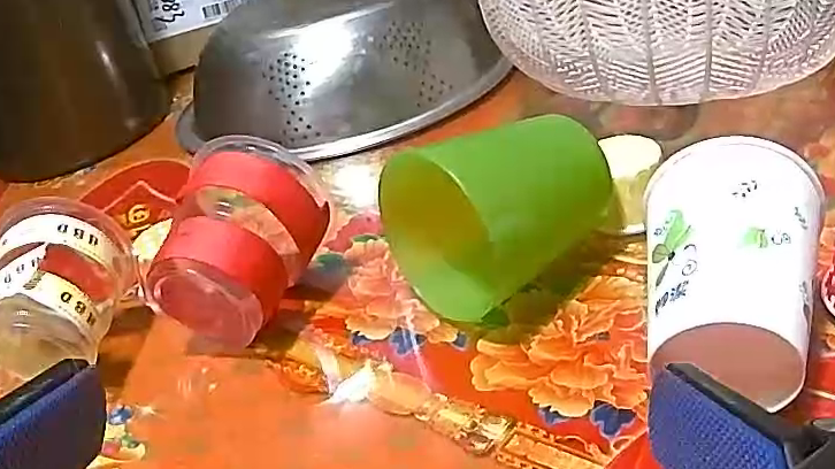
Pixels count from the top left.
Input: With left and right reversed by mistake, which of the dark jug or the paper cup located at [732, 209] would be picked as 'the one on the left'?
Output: the paper cup
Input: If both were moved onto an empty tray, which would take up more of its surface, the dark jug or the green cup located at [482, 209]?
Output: the dark jug
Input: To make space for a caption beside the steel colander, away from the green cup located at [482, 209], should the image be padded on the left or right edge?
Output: left
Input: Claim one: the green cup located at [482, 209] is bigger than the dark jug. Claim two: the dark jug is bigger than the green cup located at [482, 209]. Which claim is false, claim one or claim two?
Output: claim one
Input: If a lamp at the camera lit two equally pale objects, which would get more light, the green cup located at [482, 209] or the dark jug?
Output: the green cup
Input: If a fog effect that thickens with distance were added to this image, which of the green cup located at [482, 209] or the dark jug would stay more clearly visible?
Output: the green cup
